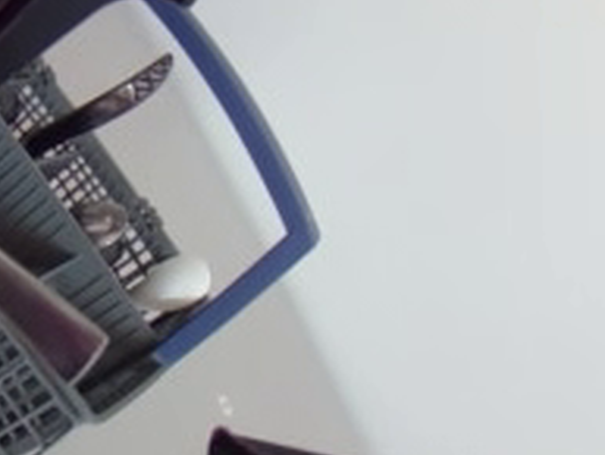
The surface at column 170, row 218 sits 696 mm from the camera.
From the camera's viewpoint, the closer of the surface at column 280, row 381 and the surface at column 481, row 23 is the surface at column 280, row 381.
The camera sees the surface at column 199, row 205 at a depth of 780 mm.
